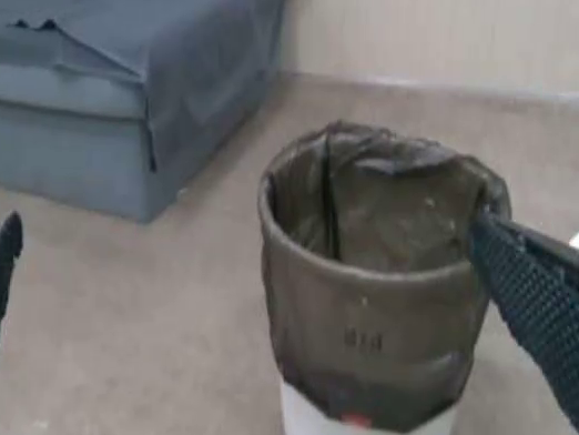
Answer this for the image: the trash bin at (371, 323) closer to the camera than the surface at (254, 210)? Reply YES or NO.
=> YES
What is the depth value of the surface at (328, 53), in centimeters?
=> Around 168cm
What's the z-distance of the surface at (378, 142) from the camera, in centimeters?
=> Around 70cm
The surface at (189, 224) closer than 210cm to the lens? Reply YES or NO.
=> YES
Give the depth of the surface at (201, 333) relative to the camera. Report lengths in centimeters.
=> Around 86cm
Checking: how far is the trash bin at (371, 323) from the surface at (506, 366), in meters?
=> Around 0.36m
